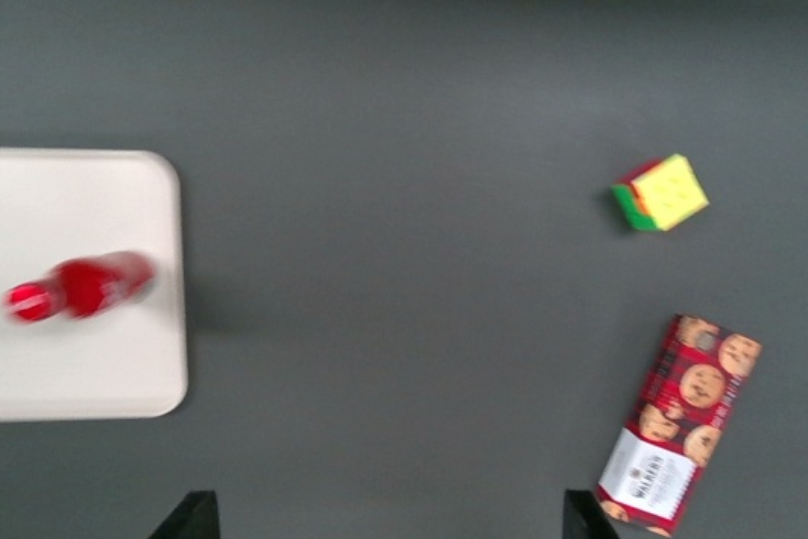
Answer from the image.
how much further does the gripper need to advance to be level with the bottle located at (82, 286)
~29.8 centimetres
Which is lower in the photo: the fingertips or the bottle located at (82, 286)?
the fingertips
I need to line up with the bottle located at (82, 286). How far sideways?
left: 25.4 centimetres
